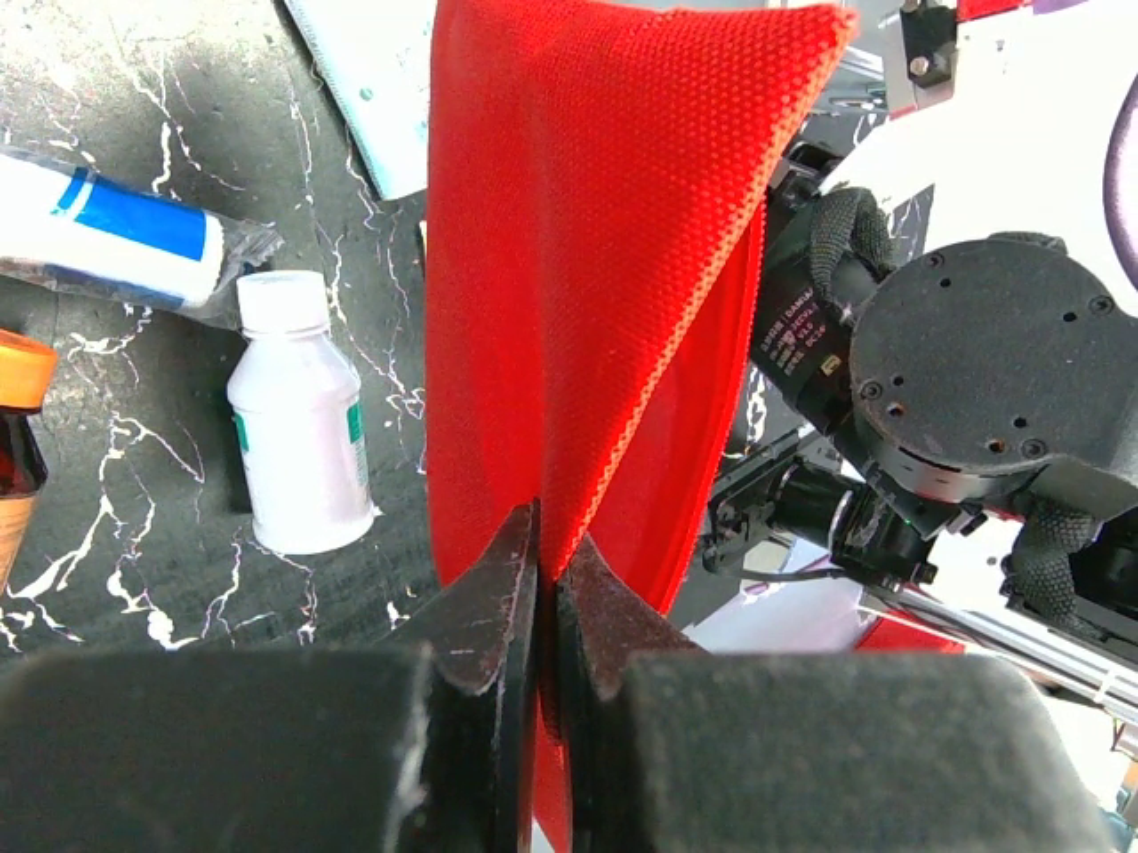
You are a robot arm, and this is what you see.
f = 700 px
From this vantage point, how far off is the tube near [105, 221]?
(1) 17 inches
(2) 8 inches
(2)
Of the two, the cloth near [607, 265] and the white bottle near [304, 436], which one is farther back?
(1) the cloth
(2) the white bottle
(2)
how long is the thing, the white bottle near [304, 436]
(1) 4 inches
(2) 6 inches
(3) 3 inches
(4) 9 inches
(1)
